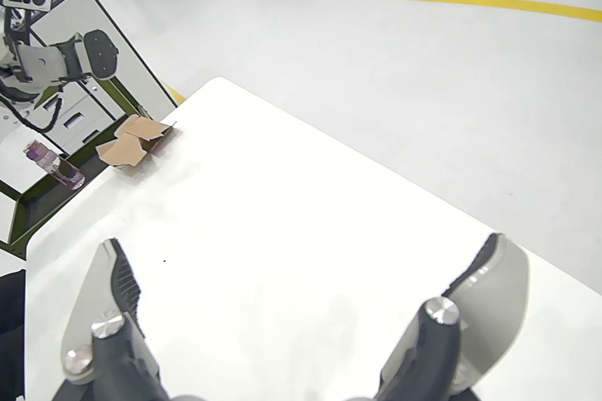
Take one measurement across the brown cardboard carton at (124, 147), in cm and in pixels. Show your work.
Actual size ≈ 13.1 cm
Edge pixels: (109, 163), (152, 120)
Size in pixels = sqrt((152 - 109)^2 + (163 - 120)^2) = 61 px
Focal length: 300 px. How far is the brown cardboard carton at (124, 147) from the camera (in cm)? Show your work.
Distance from the camera = focal length * actual size / size in pixels = 300 * 13.1 / 61 = 64.4 cm
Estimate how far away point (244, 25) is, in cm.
250.1
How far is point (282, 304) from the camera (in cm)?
33.3
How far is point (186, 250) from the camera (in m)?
0.440
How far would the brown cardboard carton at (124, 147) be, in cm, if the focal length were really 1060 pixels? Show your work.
Distance from the camera = focal length * actual size / size in pixels = 1060 * 13.1 / 61 = 227.6 cm
